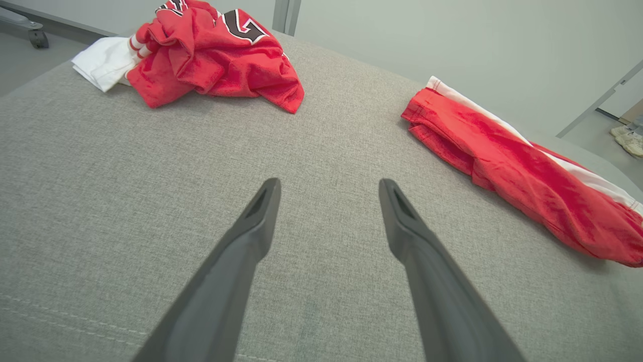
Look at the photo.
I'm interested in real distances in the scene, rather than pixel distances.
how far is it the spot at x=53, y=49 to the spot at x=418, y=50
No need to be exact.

111 centimetres

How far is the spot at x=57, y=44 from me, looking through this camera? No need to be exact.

73 centimetres, roughly.

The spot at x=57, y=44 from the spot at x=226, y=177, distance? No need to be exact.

About 103 centimetres.

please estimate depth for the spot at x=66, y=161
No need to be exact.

18 centimetres, roughly.

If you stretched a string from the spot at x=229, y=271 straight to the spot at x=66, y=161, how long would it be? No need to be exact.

roughly 20 centimetres

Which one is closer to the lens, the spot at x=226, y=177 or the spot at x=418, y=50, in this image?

The spot at x=226, y=177 is closer to the camera.

